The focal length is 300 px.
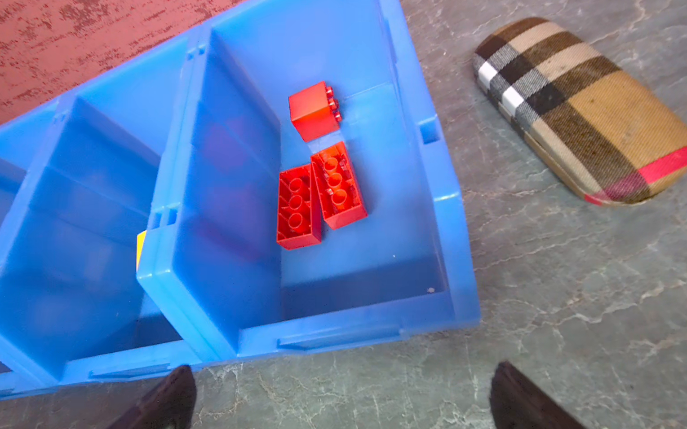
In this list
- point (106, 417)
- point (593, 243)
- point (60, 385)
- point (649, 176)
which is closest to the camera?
point (649, 176)

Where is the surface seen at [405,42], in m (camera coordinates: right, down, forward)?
(0.033, -0.086, 0.160)

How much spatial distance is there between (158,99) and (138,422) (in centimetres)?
29.6

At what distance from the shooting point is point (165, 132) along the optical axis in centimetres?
32.3

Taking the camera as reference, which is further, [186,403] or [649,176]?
[649,176]

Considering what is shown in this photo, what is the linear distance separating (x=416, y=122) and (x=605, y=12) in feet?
0.831

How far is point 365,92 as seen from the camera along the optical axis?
0.303 meters

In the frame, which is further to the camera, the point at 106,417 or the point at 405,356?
the point at 106,417

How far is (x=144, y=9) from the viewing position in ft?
1.329

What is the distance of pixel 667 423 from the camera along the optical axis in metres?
0.154

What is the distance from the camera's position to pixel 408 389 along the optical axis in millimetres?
195

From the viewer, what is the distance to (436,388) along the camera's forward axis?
0.626 ft

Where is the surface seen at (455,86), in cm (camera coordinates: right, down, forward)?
(10.2, -10.9, 27.7)

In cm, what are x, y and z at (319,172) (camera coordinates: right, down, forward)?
(-2.1, -3.4, 25.9)

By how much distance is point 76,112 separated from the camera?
0.274 m

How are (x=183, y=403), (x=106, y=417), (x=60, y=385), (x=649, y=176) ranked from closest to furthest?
(x=183, y=403), (x=649, y=176), (x=60, y=385), (x=106, y=417)

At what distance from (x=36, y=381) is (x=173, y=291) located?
0.544 feet

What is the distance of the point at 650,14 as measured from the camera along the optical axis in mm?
242

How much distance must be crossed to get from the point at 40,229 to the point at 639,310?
406 millimetres

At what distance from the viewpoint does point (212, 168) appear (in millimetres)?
203

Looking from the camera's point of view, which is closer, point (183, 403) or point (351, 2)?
point (183, 403)

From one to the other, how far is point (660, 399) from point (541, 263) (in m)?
0.079

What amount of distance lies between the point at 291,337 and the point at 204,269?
6.3 centimetres
